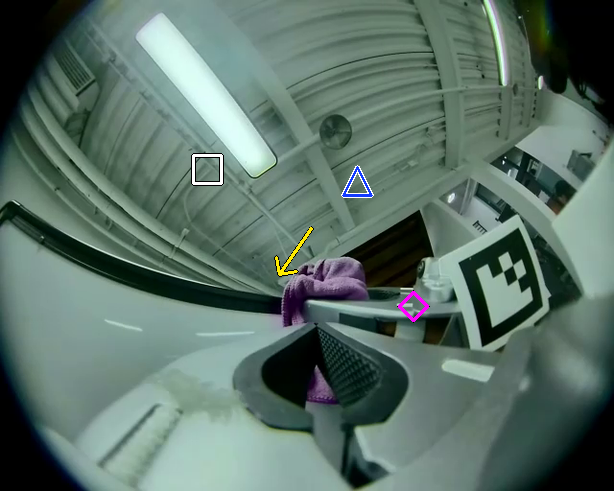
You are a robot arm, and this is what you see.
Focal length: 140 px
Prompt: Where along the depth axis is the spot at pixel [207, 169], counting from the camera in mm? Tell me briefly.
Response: Looks like 885 mm.

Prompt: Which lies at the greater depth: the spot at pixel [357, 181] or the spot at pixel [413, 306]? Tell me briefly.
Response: Looks like the spot at pixel [357, 181].

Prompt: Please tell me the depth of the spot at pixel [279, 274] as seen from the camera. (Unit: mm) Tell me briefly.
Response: 2013 mm from the camera.

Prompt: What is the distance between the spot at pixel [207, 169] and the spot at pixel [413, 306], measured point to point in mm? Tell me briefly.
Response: Around 1347 mm.

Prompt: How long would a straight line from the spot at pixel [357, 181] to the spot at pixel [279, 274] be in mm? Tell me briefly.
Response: Around 1529 mm.

